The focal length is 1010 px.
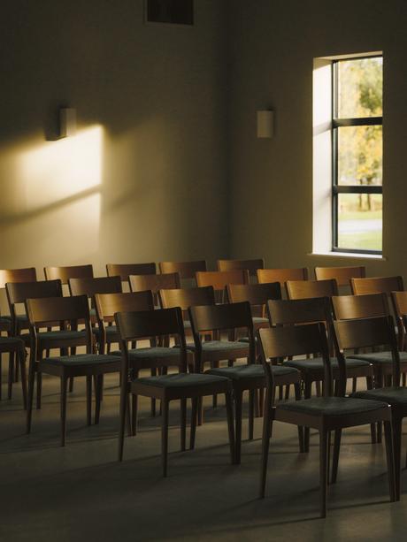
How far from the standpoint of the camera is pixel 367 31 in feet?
31.9

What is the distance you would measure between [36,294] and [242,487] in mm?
3176

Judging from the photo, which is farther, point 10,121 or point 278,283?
point 10,121

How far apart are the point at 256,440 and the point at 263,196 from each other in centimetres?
530

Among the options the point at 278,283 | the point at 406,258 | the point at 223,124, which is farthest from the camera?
the point at 223,124

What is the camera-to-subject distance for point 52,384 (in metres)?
8.01

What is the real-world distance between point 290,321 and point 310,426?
67.4 inches

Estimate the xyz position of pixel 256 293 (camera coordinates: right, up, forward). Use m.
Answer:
(0.39, -0.17, 7.54)

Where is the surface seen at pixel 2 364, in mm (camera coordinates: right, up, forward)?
(-1781, -830, 8922)

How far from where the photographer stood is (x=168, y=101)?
429 inches

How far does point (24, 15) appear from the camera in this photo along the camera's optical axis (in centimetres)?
987

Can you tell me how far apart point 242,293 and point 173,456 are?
6.79 ft

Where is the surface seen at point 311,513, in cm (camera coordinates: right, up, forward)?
(50, -111, 462)

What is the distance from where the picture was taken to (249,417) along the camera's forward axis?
6.39 meters

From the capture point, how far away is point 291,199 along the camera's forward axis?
422 inches

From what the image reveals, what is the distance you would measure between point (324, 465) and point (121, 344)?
1.63 m

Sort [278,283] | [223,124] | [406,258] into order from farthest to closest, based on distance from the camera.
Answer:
[223,124], [406,258], [278,283]

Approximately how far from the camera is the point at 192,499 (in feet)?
16.0

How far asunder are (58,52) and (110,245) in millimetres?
2040

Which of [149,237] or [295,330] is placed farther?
[149,237]

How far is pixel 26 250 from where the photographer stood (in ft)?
33.1

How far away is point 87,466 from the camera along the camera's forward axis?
217 inches
